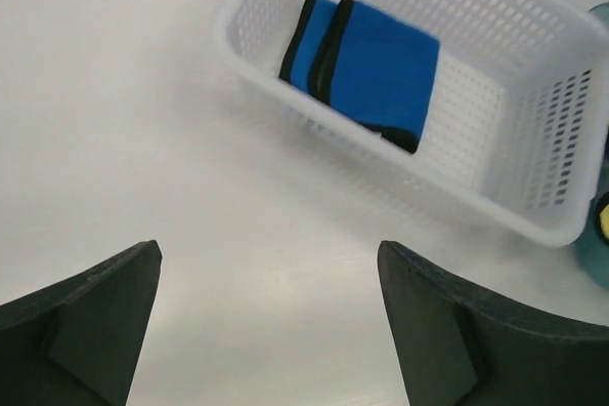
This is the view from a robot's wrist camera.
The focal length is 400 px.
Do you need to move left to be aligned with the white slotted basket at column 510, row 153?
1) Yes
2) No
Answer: 2)
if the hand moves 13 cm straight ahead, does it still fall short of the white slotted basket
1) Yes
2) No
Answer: 1)
